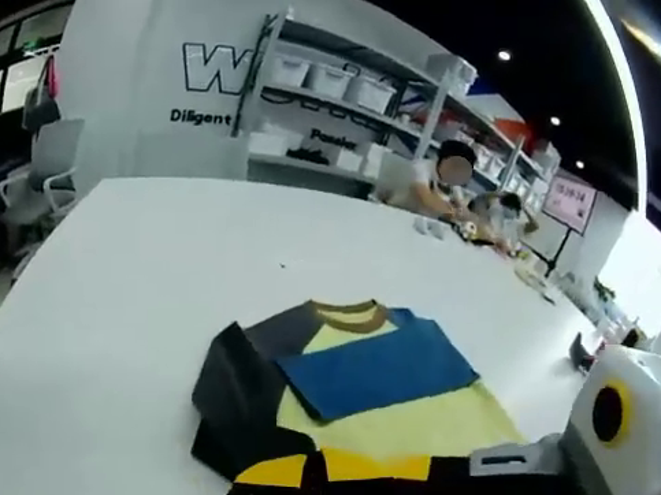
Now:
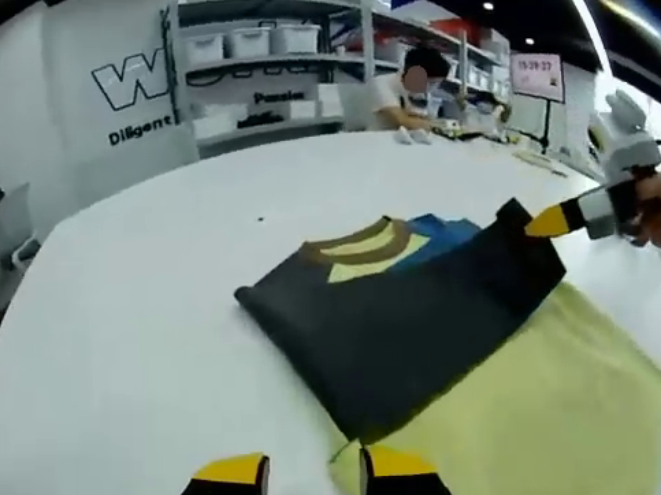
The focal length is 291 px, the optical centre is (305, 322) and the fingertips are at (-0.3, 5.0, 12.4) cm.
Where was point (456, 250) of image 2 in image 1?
[413, 342]
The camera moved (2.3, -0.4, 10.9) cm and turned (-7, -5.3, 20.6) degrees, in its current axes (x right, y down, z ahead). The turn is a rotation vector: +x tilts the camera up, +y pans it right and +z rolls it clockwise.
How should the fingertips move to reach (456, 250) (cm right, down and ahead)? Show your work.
Same point in image 1: (413, 342)
Lens distortion: too large to triangulate
Estimated depth ≈ 26.4 cm
Right of the camera ≈ 15.6 cm
Down from the camera ≈ -7.4 cm
From the fingertips = (right, down, depth) - fingertips = (15.6, -7.4, 26.4) - (-0.3, 5.0, 12.4) = (15.9, -12.4, 14.0) cm
Would the fingertips close on that exact spot? no
